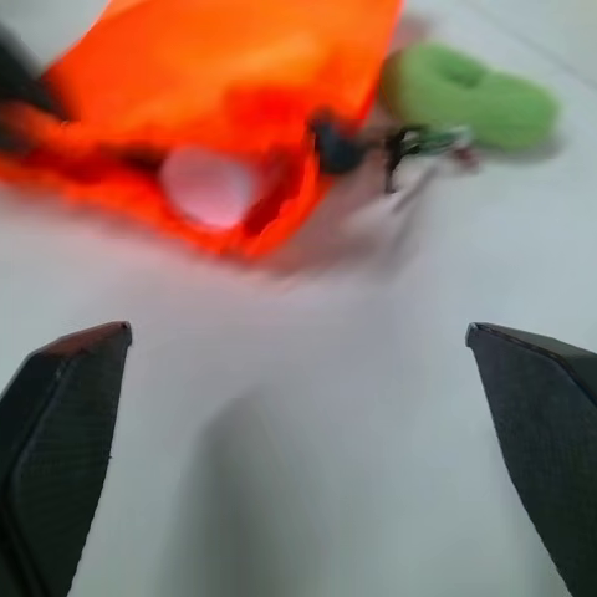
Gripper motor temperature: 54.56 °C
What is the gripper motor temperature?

The gripper motor temperature is 54.56 °C.

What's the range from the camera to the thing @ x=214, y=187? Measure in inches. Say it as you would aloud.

six inches

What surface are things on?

They are on a plain, whitish surface.

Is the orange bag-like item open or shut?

The orange bag-like item is open.

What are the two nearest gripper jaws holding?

Nothing

